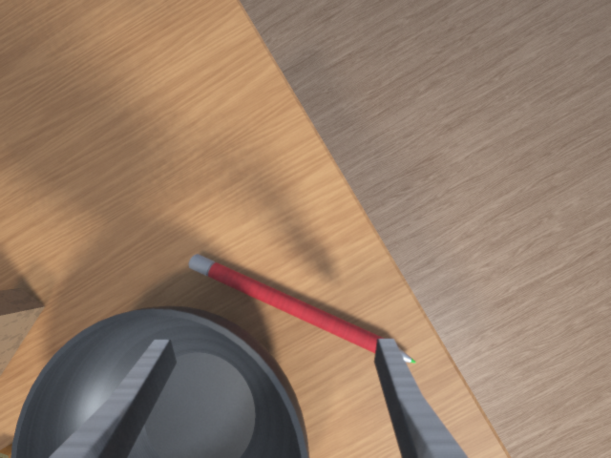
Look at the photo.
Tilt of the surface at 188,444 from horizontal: 0°
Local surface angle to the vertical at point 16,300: 0°
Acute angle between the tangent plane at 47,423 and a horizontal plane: 76°
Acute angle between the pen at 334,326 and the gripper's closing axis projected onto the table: 23°
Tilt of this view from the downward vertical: 7°
